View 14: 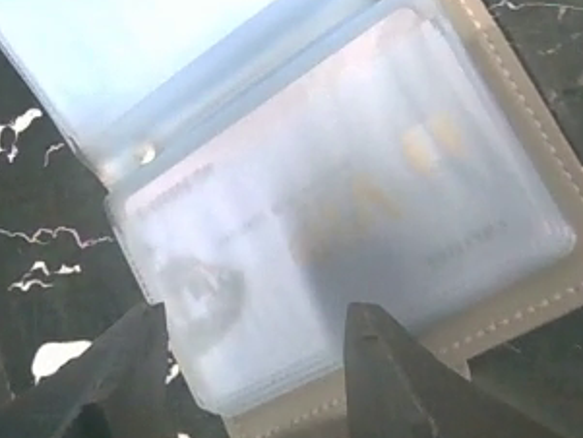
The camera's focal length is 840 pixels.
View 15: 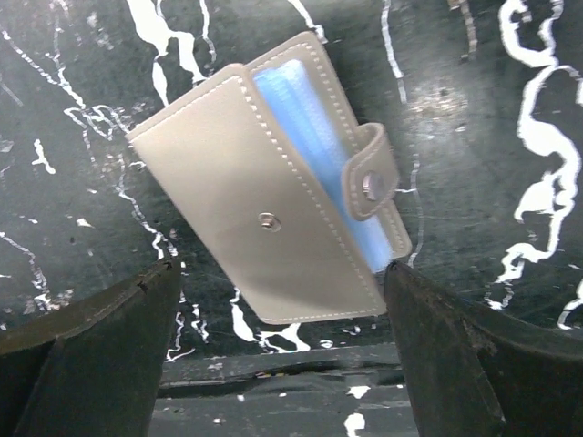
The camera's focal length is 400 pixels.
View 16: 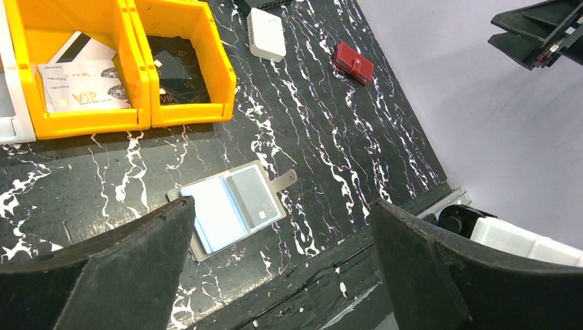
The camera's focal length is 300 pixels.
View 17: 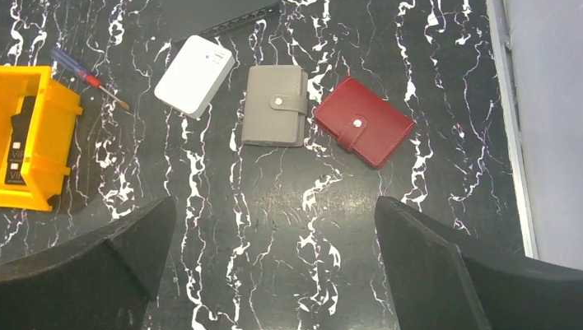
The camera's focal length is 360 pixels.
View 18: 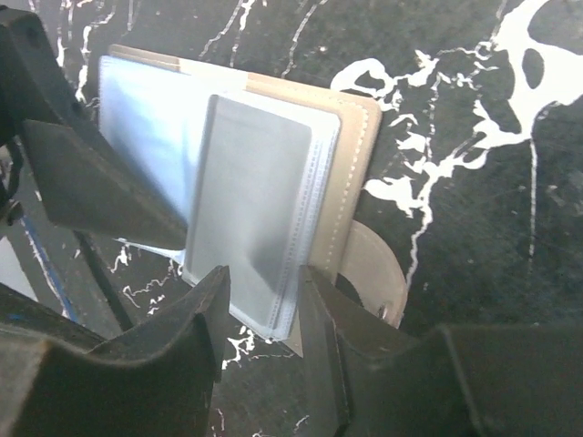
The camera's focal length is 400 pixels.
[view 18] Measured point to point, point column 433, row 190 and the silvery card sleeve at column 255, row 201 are 6.8 centimeters apart.
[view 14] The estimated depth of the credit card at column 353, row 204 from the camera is 17.9 centimeters.
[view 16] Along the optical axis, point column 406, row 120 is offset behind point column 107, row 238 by 69.8 centimeters.
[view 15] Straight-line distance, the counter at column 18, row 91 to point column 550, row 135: 22.1 centimeters.
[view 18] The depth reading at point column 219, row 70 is 16.6 centimeters.
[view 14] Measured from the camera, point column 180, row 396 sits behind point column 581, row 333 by 4.5 centimeters.
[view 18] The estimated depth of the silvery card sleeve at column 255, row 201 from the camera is 15.9 centimeters.
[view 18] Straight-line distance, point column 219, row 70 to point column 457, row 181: 10.5 centimeters.
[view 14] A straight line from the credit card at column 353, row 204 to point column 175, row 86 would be 5.0 centimeters long.
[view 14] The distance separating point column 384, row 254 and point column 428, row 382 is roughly 7.7 centimeters.
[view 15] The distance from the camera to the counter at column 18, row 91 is 16.3 centimeters.
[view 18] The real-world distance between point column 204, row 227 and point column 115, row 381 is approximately 13.9 centimeters.
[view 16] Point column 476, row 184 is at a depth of 77.6 centimeters.
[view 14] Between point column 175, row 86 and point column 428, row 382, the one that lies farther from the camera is point column 175, row 86.
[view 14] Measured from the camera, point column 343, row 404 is 19.0 centimeters away.
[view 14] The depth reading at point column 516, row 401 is 18.4 centimeters.
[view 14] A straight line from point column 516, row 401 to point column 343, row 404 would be 3.7 centimeters long.
